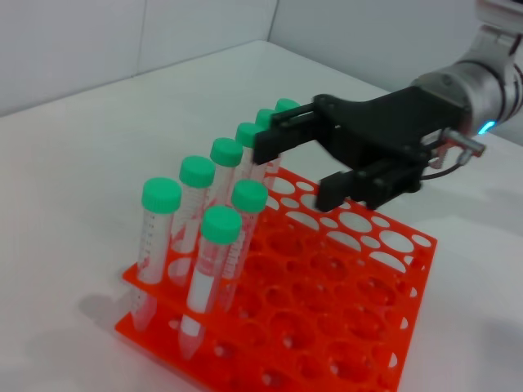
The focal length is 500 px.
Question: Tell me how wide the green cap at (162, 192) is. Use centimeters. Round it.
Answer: 2 cm

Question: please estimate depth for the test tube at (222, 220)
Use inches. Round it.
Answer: 10 in

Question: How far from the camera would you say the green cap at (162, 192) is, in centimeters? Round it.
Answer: 26 cm

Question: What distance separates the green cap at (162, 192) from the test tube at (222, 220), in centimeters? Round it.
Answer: 4 cm

